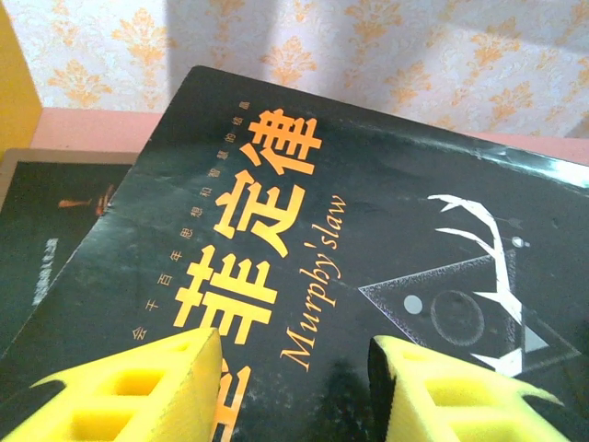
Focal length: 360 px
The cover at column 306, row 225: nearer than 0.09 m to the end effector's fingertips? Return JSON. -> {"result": true}
